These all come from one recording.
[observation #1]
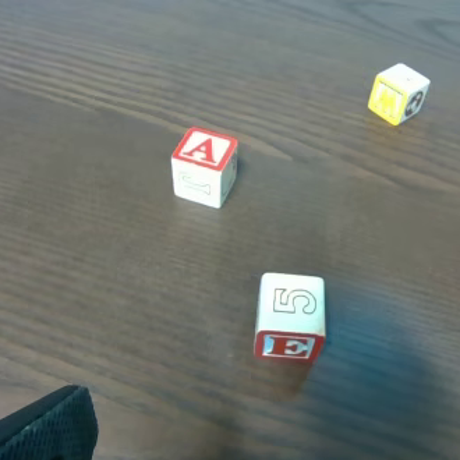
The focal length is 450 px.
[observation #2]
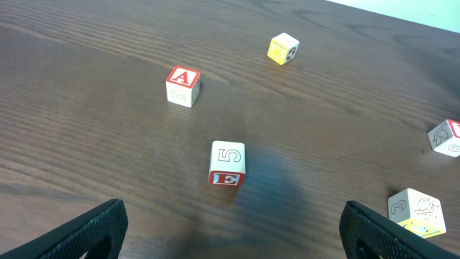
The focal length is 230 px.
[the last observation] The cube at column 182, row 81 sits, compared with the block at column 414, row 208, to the left in the photo.
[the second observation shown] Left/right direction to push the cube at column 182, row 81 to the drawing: right.
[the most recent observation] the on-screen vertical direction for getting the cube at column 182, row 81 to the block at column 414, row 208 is down
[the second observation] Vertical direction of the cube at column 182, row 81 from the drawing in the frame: up
